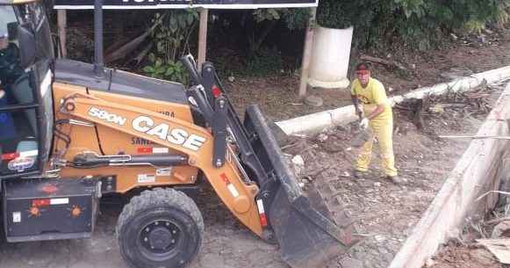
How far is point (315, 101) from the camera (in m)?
9.906
